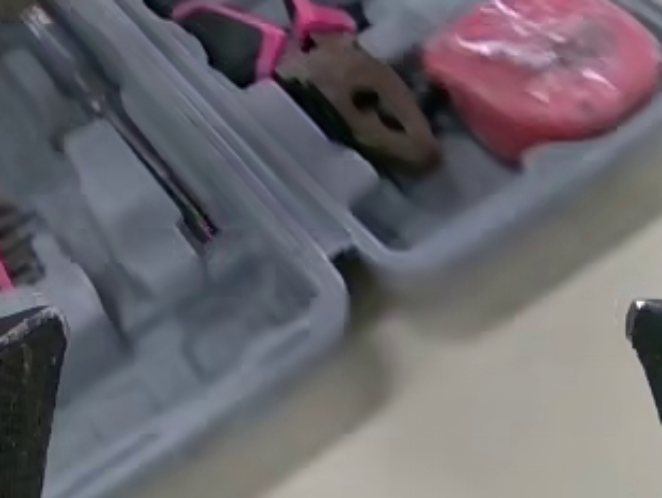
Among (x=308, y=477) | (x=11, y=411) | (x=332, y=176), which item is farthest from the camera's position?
(x=332, y=176)

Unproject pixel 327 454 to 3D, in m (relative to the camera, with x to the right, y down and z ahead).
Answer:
(-0.001, 0.048, 0.193)

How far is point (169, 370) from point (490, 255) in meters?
0.085

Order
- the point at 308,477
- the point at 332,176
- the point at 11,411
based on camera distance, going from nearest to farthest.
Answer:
1. the point at 11,411
2. the point at 308,477
3. the point at 332,176

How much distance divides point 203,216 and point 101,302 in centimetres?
3.5

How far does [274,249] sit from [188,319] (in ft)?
0.091

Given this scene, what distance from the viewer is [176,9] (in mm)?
267

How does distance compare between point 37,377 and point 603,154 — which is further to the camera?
point 603,154

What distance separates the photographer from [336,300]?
19.8 cm

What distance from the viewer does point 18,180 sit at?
0.237m

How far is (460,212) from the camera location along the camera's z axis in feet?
0.722

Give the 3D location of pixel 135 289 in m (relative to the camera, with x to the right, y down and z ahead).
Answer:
(-0.051, 0.011, 0.213)

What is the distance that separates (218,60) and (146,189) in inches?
2.02

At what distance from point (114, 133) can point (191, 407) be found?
0.094 m

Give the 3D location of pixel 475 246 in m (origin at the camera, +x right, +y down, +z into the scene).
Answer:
(0.035, 0.000, 0.208)

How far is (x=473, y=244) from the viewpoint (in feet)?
0.680

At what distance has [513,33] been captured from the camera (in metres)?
0.241

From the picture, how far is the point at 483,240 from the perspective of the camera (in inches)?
8.19

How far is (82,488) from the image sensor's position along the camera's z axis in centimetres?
18.0

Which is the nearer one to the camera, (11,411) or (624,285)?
(11,411)

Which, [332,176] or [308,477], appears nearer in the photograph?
[308,477]

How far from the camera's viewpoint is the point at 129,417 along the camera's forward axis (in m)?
0.195

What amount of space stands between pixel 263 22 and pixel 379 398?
0.130m
